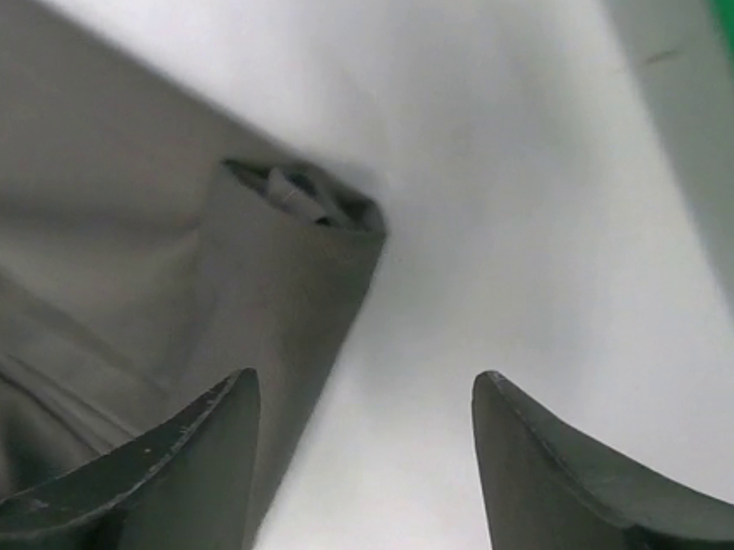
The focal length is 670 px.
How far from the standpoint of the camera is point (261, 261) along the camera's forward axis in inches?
7.40

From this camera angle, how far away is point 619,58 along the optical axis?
16.1 centimetres

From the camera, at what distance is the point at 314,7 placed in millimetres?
184

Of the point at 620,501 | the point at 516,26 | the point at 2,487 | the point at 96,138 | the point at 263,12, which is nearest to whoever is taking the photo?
the point at 620,501

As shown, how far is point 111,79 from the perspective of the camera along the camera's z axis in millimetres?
207

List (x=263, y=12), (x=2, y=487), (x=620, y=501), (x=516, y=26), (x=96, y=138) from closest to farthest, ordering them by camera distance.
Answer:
(x=620, y=501) → (x=516, y=26) → (x=263, y=12) → (x=96, y=138) → (x=2, y=487)

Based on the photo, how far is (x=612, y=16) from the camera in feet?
0.52

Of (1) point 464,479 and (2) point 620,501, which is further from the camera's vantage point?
(1) point 464,479

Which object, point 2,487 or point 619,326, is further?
point 2,487

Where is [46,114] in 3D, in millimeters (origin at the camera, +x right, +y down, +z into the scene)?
(-104, -52, 218)

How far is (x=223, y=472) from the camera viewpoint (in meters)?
0.12

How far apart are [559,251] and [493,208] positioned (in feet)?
0.07

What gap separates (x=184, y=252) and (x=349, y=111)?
7.1 cm

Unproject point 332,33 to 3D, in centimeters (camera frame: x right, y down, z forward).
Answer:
(-0.9, -6.5, 18.4)

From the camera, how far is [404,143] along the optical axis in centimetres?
18.4

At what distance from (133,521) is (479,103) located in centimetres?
13.6

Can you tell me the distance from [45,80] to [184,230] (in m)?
0.07

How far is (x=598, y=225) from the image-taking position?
0.557ft

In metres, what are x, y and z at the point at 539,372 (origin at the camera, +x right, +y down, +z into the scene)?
(0.048, 0.027, 0.183)

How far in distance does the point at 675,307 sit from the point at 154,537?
0.453 feet

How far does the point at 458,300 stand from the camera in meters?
0.19

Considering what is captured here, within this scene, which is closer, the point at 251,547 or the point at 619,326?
the point at 619,326

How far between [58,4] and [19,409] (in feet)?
0.48
